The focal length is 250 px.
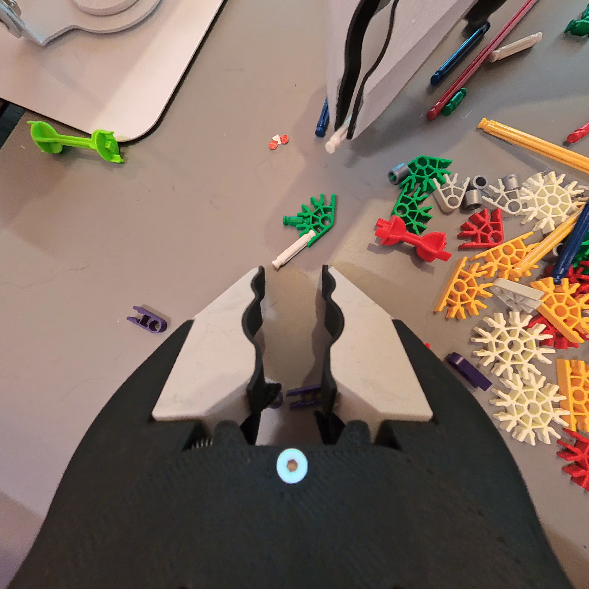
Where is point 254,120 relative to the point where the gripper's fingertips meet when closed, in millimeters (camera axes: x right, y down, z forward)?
(-29, -108, 24)

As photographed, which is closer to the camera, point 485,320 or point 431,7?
point 431,7

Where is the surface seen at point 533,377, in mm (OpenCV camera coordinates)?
(133, 46, 137)

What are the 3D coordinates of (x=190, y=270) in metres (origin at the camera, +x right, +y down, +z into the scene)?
(-0.069, -0.016, 0.164)

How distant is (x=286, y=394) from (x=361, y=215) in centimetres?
12.2

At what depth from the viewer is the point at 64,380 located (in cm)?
15.9

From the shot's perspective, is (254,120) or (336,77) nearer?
(336,77)

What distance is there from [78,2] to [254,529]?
12.85 inches

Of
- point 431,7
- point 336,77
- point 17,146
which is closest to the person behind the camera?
point 431,7

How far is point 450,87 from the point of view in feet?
0.539

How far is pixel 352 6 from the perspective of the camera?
0.317ft

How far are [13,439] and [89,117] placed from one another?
22.3 centimetres

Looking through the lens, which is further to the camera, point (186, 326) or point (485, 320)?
point (485, 320)

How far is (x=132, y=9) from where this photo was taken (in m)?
0.183

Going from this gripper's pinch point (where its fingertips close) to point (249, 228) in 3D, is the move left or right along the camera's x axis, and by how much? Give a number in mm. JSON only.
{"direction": "left", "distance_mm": 30}

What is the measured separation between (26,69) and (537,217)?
0.376 metres

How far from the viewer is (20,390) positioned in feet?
0.523

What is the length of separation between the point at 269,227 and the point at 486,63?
188 mm

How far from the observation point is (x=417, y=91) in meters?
0.171

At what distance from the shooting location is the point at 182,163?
0.573 feet

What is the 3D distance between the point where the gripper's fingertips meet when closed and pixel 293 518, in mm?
122

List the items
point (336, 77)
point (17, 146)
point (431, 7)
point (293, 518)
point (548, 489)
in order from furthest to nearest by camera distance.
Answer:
1. point (17, 146)
2. point (548, 489)
3. point (336, 77)
4. point (431, 7)
5. point (293, 518)

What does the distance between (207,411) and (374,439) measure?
0.146 ft

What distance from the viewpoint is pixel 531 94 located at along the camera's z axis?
16.6 cm

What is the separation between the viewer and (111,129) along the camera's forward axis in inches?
6.97

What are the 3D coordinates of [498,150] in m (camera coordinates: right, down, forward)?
(0.134, -0.094, 0.162)

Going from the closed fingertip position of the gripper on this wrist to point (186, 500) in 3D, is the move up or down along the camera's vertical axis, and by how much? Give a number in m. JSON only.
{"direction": "down", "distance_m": 0.053}
